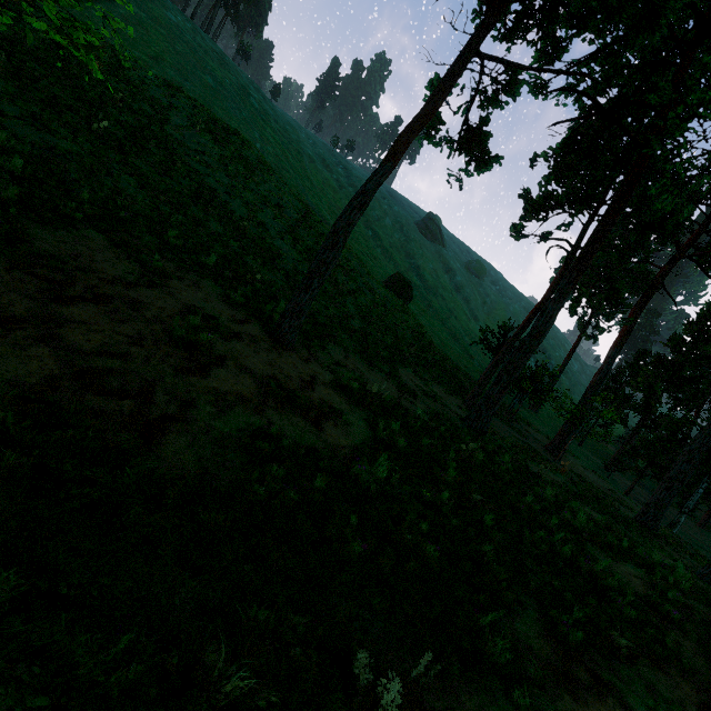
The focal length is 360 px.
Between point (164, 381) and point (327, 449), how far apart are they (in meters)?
2.47

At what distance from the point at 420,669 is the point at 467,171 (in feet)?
46.8

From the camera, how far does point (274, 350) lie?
9.38 m

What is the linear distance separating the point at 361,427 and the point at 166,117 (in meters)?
26.0

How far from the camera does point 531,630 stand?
4383mm

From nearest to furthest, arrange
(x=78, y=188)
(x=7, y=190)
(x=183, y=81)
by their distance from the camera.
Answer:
(x=7, y=190) → (x=78, y=188) → (x=183, y=81)

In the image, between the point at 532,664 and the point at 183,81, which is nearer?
the point at 532,664

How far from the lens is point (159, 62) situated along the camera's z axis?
103 feet

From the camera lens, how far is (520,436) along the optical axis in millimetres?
25188

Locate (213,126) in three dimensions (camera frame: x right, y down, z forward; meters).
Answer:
(-11.32, -18.34, 28.42)

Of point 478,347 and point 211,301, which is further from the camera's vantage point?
point 478,347

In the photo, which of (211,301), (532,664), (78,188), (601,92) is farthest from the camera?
(601,92)

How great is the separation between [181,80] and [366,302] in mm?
26999

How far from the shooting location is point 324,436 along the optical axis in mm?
6078

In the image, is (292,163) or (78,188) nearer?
(78,188)

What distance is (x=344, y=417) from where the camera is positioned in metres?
7.38

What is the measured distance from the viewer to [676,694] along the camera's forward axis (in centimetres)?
473

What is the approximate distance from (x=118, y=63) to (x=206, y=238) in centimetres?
2134

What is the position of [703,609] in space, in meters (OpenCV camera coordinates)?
(8.49, 6.19, 8.66)

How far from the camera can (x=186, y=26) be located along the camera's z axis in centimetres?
5178

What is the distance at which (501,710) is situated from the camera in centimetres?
313

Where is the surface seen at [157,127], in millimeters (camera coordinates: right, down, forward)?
(-11418, -13145, 20469)

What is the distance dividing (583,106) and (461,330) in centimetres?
4994
